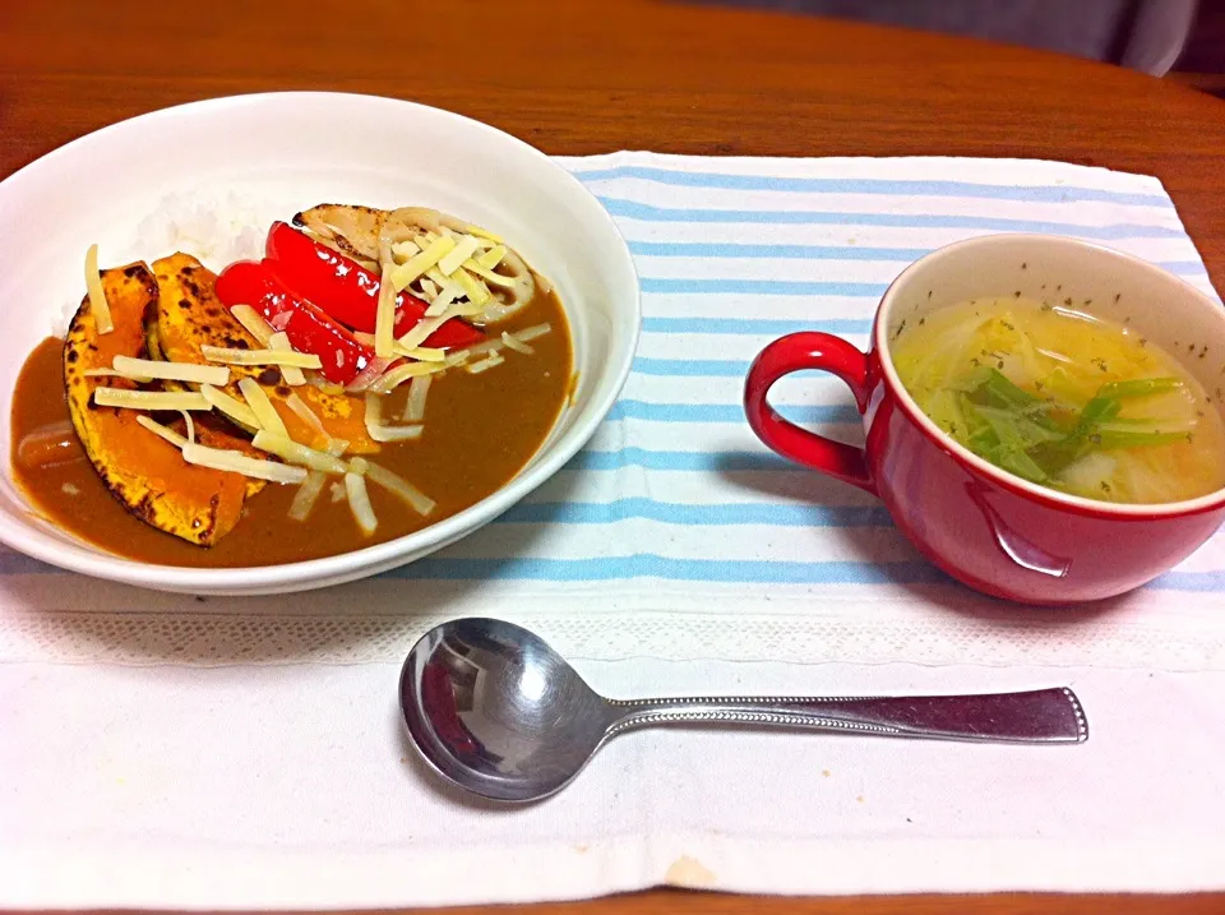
Distance of the white rice located at (198, 235) from the lens? In cm, please. No need to be exact.
43 centimeters.
Quick sanity check: the curry sauce more than 20 centimeters out from the camera? (yes/no)
Yes.
Does the spoon handle located at (882, 714) or the grilled red bell pepper located at (351, 289) sit farther from the camera?
The grilled red bell pepper.
How far into the scene is the mug handle located at (790, 431), counting from the camera? In cm, please. No need to be exact.
37 centimeters.
Would you say the metal spoon is behind the point at (364, 70), depth-wise, from the camera's view? (yes/no)
No.
